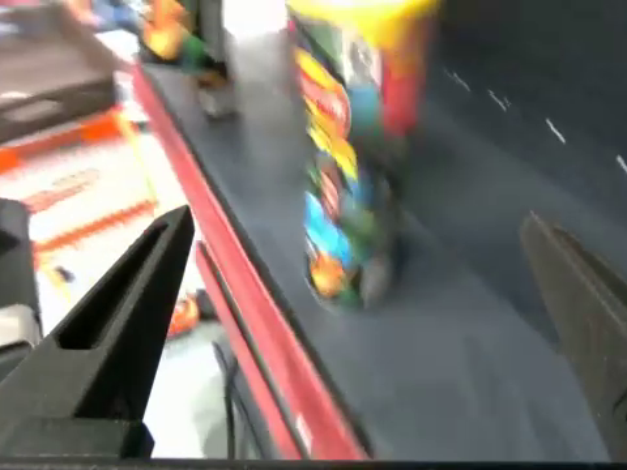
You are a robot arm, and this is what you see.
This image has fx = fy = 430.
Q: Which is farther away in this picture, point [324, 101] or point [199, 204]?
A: point [199, 204]
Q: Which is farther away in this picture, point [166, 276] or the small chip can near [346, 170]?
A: the small chip can near [346, 170]
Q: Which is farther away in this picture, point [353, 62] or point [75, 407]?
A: point [353, 62]
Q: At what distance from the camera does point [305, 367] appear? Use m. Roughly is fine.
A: 0.28 m
